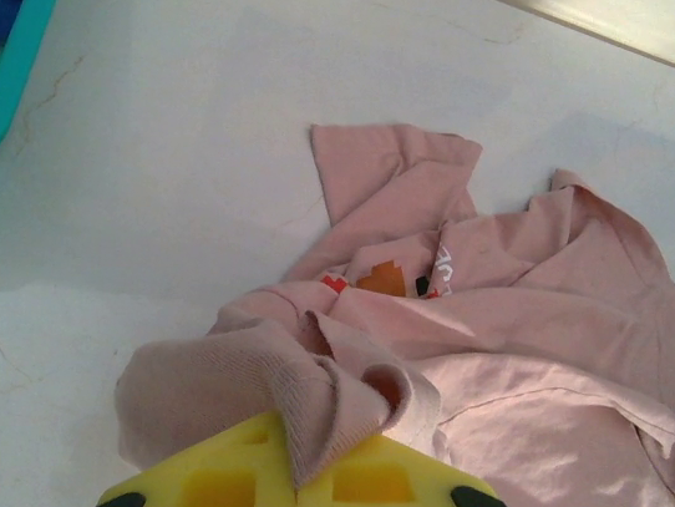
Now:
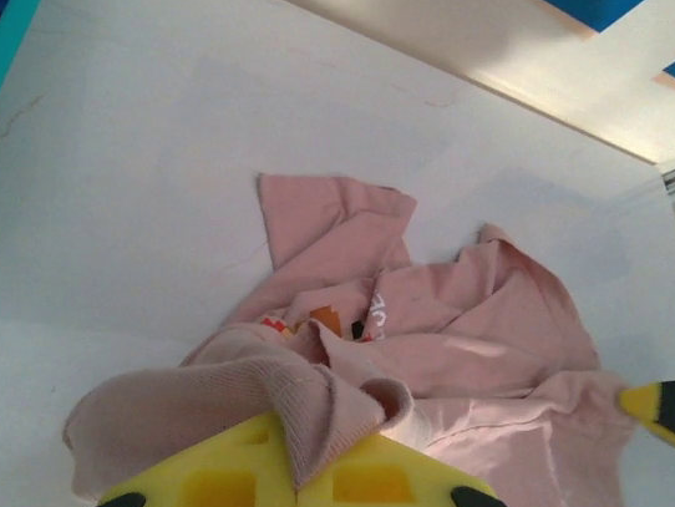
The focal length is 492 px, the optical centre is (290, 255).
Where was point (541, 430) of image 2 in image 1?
[625, 390]
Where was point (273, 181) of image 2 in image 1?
[326, 132]
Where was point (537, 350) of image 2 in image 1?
[618, 304]
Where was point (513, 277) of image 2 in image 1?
[590, 225]
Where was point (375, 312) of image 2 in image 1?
[441, 266]
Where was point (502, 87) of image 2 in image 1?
[573, 17]
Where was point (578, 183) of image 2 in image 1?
[662, 120]
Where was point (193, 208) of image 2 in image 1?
[245, 164]
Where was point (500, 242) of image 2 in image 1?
[574, 188]
